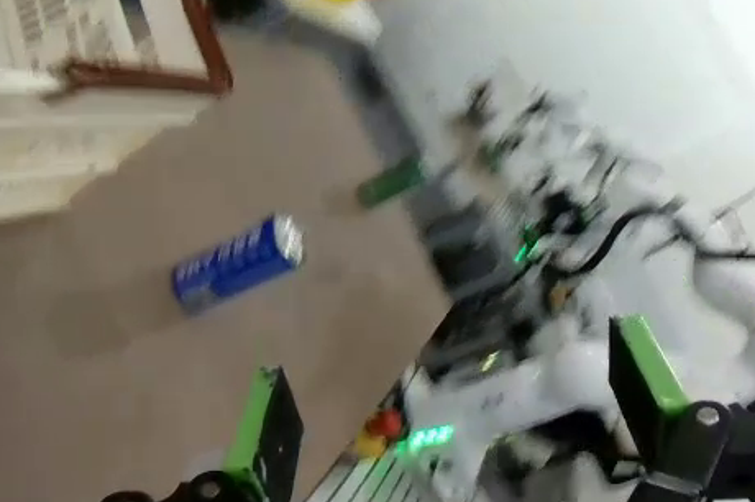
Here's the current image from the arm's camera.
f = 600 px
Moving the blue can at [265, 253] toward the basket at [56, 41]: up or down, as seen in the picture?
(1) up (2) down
(1)
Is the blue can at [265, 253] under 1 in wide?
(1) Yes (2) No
(2)
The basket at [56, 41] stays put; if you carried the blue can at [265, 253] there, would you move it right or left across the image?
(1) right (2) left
(2)
